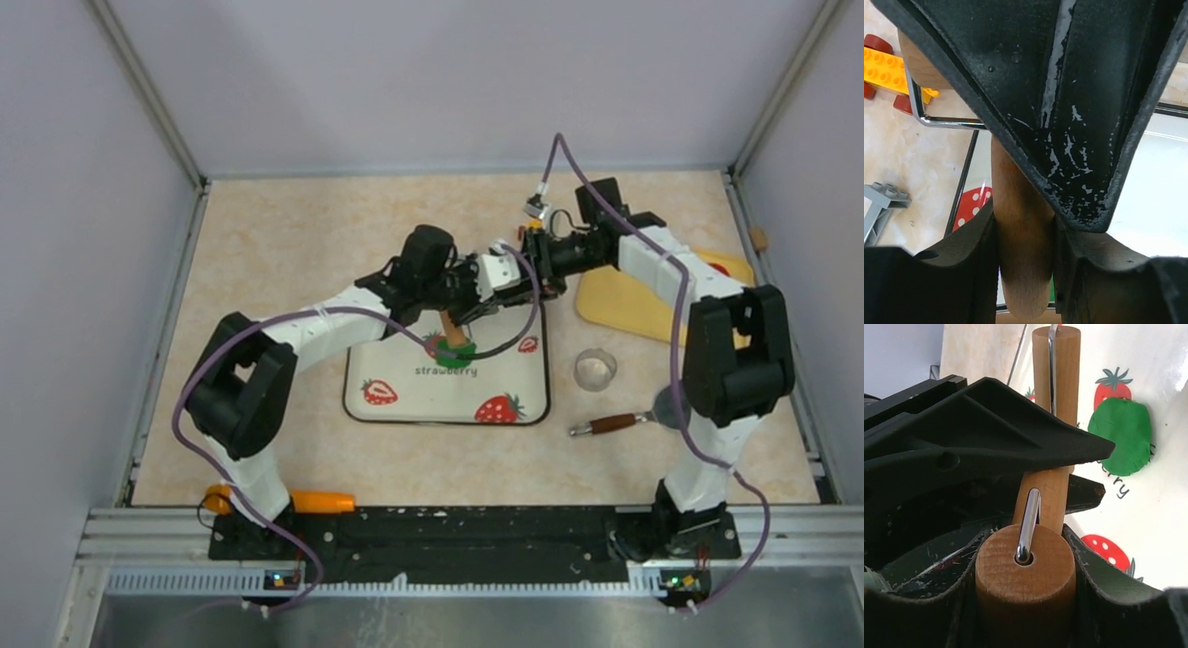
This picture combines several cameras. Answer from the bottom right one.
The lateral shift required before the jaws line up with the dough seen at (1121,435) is 7.9 cm to the right.
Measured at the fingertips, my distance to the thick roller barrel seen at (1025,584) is 6.8 cm.
